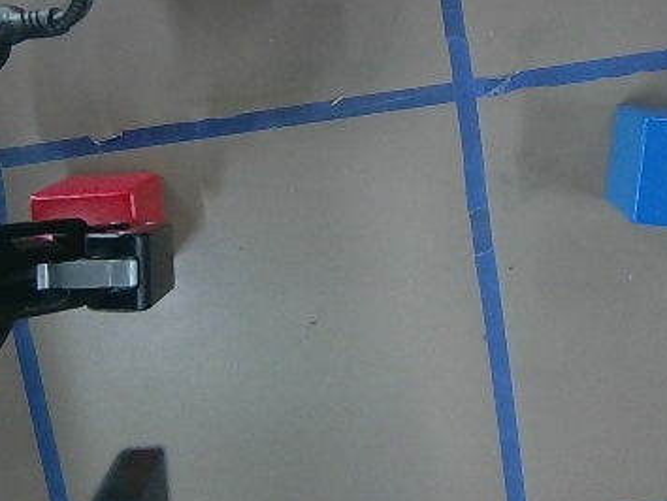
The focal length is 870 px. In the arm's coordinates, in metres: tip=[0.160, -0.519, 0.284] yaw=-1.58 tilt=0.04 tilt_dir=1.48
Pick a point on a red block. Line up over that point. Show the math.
Red block: pixel (127, 198)
Going straight down, the gripper lands at: (413, 209)
Error right in the image ≈ -0.134 m
Error up in the image ≈ 0.014 m
Image right, in the arm's axes = (cos(yaw), sin(yaw)) = (cos(-1.58), sin(-1.58)) = (-0.009, -1.000)
Image up, in the arm's axes = (-sin(yaw), cos(yaw)) = (1.000, -0.009)
Move = error right × image right + error up × image up = -0.134 × (-0.009, -1.000) + 0.014 × (1.000, -0.009) = (0.015, 0.134) m
Target = tip + move = (0.160, -0.519) + (0.015, 0.134) = (0.175, -0.385) m
Distance to move = √(0.015² + 0.134²) = 0.135 m
Lined up before moving (within 0.02 m)? 0.135 ≥ 0.02, so no
